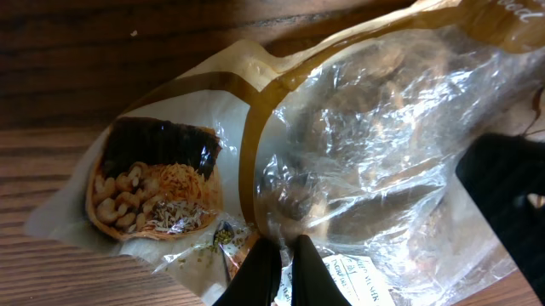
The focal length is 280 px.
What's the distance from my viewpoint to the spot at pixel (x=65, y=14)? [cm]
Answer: 6.1 cm
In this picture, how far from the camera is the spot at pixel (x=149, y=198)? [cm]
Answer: 7.4 cm
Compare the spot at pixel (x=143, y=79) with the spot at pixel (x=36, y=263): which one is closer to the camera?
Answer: The spot at pixel (x=143, y=79)
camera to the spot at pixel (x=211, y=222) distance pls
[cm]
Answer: 8.2 cm
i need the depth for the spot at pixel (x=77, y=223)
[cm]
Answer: 7.8 cm
